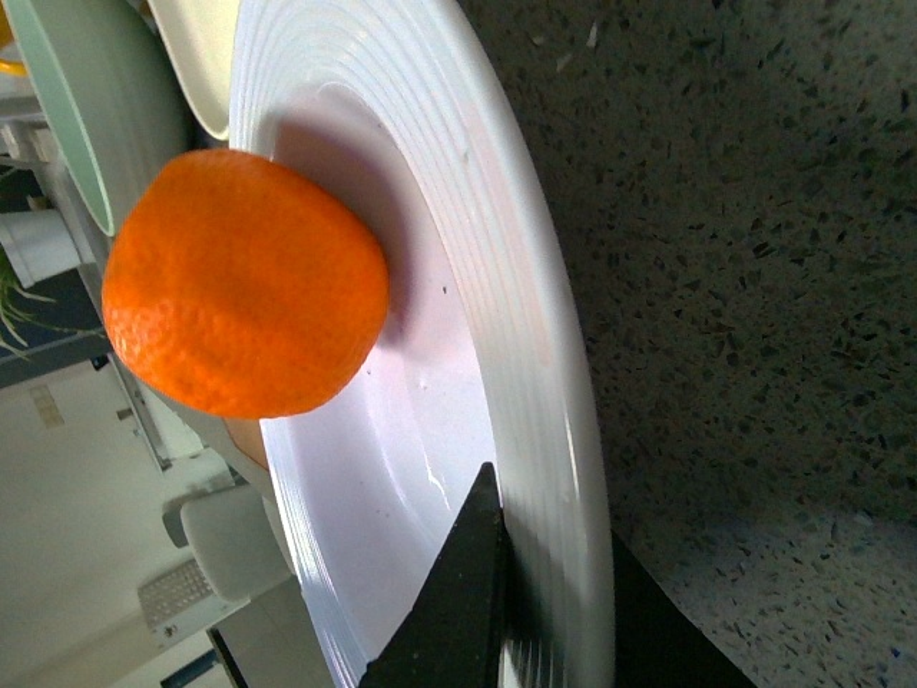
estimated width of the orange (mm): 65
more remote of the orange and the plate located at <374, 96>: orange
